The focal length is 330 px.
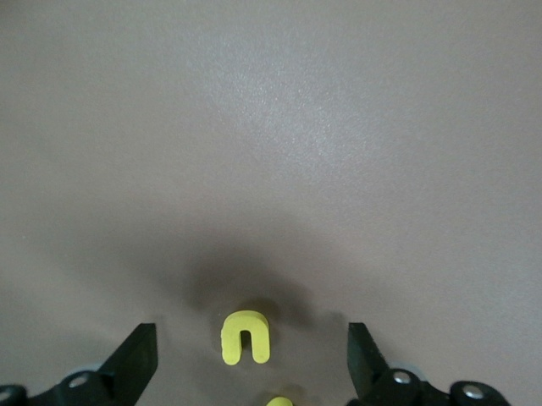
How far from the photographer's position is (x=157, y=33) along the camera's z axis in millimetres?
155

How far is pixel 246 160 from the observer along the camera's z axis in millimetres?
160

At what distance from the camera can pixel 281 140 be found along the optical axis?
6.29 inches

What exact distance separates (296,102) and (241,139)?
32 mm

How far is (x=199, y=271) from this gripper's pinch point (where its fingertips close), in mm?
40

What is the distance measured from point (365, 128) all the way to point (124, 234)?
0.424ft

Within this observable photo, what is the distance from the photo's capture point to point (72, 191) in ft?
0.523

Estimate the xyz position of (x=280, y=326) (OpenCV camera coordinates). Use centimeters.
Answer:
(0.4, 6.1, 16.6)

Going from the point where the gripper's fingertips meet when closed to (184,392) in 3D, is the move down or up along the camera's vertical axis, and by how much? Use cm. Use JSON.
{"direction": "down", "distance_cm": 3.4}

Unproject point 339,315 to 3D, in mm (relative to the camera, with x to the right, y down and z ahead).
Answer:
(33, 55, 166)

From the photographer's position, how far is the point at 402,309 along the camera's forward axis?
0.167 meters

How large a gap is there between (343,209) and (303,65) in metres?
0.072

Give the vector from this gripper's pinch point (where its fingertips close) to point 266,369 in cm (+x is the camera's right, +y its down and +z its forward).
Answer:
(0.7, 2.1, 0.4)

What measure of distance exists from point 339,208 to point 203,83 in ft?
0.294

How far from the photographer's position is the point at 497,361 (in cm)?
16.9

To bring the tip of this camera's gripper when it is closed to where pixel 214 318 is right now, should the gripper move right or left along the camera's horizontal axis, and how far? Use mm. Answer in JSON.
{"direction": "left", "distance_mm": 19}

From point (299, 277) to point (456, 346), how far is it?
0.090m

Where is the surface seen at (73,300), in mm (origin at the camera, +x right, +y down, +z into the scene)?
(-100, 47, 163)

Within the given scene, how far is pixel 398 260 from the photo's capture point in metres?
0.165

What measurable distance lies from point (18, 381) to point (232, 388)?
10.8 centimetres

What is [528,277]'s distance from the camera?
0.545ft

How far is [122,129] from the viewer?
0.519ft
